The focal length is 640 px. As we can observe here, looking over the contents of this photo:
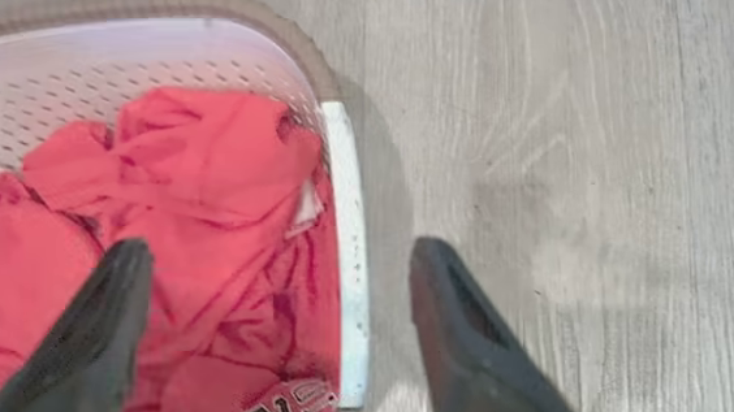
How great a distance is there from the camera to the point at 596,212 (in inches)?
15.19

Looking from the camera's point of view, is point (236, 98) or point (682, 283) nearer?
point (236, 98)

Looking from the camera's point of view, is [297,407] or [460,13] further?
[460,13]

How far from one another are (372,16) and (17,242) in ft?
0.837

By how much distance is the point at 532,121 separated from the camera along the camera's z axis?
0.394 metres

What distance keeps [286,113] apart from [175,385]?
0.495 feet

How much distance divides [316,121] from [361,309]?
3.75 inches

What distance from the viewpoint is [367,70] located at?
0.405 meters

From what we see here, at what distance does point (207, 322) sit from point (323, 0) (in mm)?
217

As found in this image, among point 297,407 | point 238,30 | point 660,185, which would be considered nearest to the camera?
point 238,30

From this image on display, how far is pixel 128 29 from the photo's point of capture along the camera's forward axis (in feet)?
0.903

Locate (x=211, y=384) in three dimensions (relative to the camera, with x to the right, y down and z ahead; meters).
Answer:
(-0.080, 0.091, 0.331)

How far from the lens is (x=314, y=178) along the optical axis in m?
0.324

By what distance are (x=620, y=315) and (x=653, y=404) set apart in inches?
1.89

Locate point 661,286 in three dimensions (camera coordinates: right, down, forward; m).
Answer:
(0.157, 0.043, 0.378)

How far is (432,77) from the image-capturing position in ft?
1.317

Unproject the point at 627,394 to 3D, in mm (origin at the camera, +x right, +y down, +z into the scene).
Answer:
(137, 99, 374)

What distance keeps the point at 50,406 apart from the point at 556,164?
351 millimetres

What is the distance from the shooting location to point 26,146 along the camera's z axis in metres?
0.358

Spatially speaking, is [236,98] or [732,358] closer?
[236,98]

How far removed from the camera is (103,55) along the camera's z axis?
0.964 ft

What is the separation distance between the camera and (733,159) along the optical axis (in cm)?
38.3

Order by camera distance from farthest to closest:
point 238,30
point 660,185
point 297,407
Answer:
point 660,185 → point 297,407 → point 238,30
